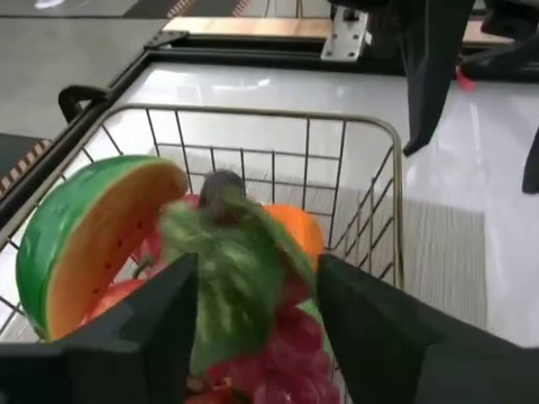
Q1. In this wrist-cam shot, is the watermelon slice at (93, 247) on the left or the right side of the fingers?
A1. left

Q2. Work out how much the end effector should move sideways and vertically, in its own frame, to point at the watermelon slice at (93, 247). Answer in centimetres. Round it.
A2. left by 9, then down by 4

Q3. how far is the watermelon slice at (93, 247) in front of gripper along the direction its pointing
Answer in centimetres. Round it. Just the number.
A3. 9

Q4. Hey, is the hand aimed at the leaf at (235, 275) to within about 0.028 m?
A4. yes

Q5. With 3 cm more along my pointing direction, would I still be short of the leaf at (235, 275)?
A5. no

